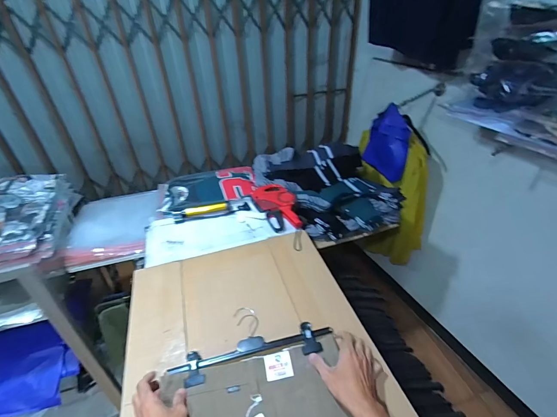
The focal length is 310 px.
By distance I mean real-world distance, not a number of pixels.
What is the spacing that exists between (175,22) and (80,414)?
1.943 meters

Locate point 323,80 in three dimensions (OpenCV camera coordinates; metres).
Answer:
(0.307, -0.873, 2.092)

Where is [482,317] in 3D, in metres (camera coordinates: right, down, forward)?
(1.091, 0.585, 1.651)

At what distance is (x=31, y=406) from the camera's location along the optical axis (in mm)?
1005

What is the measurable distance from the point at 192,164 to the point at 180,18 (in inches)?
33.00

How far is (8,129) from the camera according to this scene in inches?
68.32

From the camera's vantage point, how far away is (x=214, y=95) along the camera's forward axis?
1938mm

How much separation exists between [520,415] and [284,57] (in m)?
2.171

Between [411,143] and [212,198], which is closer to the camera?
[212,198]

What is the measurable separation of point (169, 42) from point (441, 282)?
204.2 centimetres

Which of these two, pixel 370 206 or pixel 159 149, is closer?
pixel 370 206

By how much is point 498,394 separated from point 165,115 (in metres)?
2.288

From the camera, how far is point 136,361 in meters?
0.636

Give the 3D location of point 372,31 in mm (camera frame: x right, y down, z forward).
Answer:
(452, -855, 1484)

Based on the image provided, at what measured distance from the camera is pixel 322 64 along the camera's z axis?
1.992 meters

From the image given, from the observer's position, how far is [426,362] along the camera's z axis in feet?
5.307

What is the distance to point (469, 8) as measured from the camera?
112.8cm

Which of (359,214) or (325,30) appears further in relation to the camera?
(325,30)

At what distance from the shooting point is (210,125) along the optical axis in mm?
2020

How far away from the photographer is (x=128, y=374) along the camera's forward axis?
617mm

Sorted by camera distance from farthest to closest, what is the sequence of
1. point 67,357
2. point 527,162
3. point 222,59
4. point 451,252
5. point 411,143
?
point 222,59 > point 451,252 > point 411,143 > point 527,162 > point 67,357

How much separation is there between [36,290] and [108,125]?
128.1 cm

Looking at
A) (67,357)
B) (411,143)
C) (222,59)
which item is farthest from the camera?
(222,59)
